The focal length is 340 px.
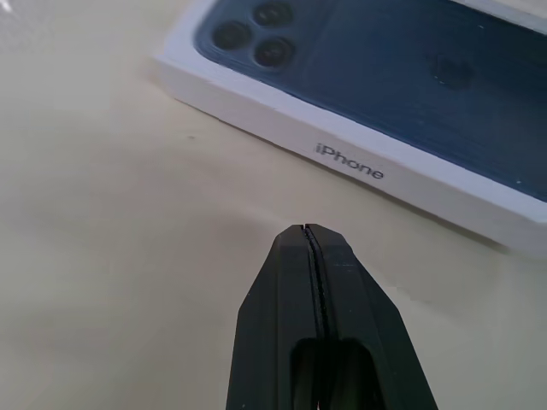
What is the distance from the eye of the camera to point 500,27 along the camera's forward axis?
0.381 ft

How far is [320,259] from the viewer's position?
0.241 ft

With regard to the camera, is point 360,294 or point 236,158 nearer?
point 360,294

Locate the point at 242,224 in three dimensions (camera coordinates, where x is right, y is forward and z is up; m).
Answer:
(-0.011, 0.112, -0.006)

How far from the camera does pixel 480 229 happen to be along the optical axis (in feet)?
0.35

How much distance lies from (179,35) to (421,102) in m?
0.08

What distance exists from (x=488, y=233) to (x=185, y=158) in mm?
105

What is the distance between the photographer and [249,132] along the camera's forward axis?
0.411ft

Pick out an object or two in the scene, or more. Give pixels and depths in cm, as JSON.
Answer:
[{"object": "lid", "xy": [367, 102], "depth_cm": 10.7}]

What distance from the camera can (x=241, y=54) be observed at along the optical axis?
0.11 metres

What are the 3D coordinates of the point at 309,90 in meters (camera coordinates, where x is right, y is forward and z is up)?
(0.011, 0.107, 0.037)

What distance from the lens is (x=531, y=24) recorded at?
117mm

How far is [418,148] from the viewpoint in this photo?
0.335ft

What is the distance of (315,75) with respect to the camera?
0.11 metres

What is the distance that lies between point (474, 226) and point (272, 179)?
69mm

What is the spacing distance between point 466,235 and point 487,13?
80 mm
